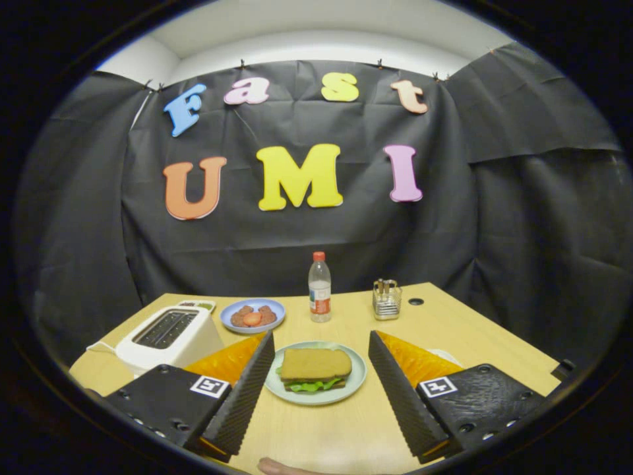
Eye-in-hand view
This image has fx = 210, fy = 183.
- less depth (the spot at pixel (267, 326) vs the spot at pixel (403, 187)): the spot at pixel (267, 326)
- camera-to-spot at pixel (208, 285) distance: 851 millimetres
- distance camera to the spot at pixel (364, 128): 861 millimetres
- sensor-to-spot at pixel (482, 192) distance: 798 millimetres
- the spot at pixel (353, 146) depth estimate: 870 millimetres
- the spot at pixel (446, 161) z-depth: 851 millimetres
